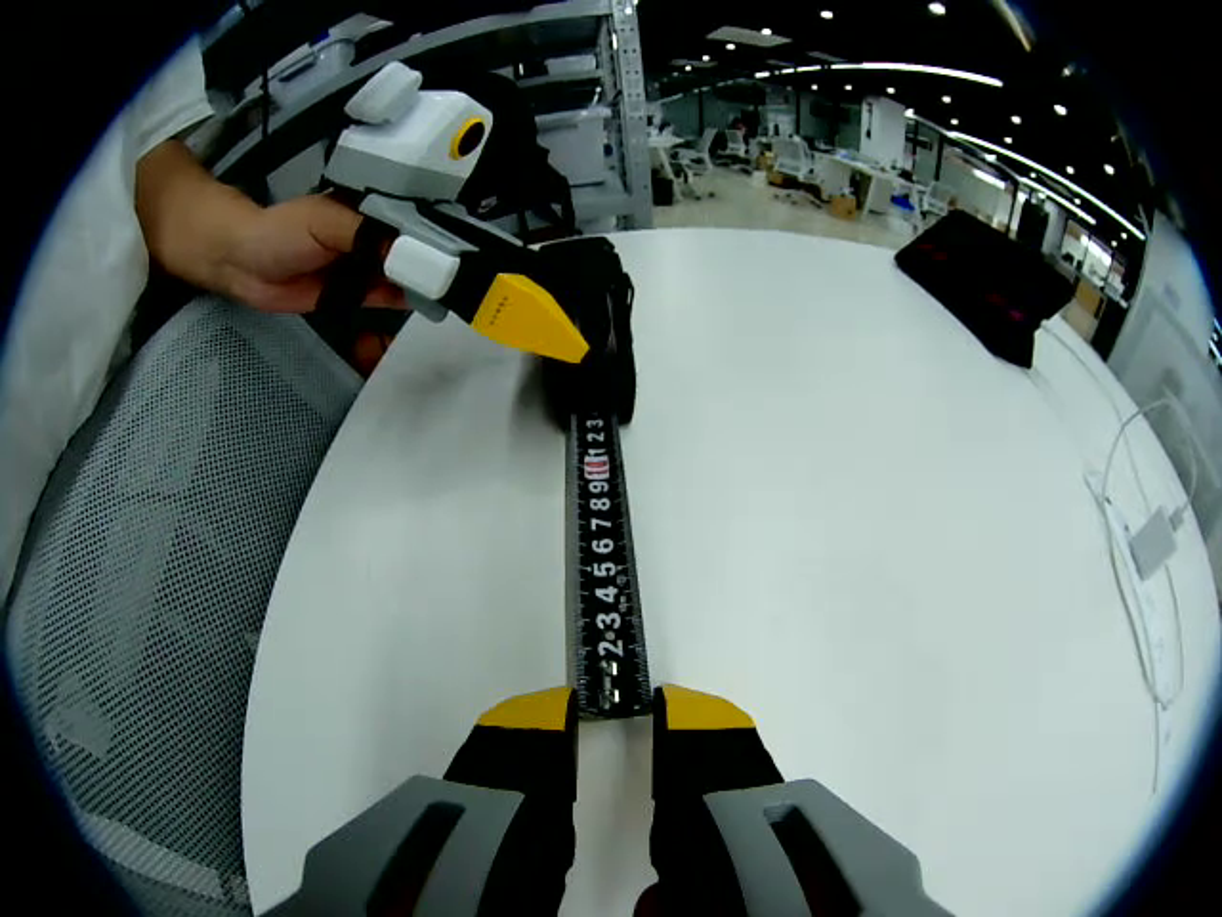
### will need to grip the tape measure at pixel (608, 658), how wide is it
2.4 centimetres.

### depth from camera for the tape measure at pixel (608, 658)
11.6 centimetres.

